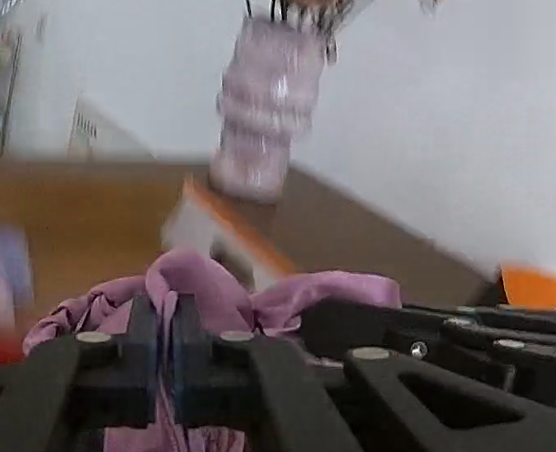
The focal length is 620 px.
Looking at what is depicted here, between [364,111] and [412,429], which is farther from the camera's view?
[364,111]

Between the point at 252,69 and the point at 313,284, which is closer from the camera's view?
the point at 313,284

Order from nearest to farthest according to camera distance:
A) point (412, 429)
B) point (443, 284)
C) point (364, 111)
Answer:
1. point (412, 429)
2. point (443, 284)
3. point (364, 111)

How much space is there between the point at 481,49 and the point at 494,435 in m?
0.843

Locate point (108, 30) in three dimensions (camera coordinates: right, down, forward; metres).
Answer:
(-0.457, -0.533, 1.583)

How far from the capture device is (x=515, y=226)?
0.815 metres

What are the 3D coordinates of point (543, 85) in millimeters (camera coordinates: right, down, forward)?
(365, -176, 765)

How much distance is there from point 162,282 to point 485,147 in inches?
30.49

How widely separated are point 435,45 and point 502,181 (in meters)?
0.227

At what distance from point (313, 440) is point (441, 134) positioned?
0.865m

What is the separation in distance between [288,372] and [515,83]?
80.4 cm

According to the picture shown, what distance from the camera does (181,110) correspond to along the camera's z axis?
4.505ft

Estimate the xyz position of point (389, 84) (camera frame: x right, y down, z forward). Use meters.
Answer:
(0.181, -0.218, 0.949)

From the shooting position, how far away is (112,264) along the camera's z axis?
566 millimetres

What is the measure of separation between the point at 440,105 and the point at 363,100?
0.148 m

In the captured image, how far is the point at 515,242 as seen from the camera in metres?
0.818

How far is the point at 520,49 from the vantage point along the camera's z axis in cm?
78.3

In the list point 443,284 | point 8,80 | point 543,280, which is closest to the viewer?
point 543,280

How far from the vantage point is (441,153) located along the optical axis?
894 mm

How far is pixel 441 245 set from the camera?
2.970ft

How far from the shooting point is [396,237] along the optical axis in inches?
34.27

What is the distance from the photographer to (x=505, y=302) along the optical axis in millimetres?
679

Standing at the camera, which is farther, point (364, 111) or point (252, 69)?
point (364, 111)
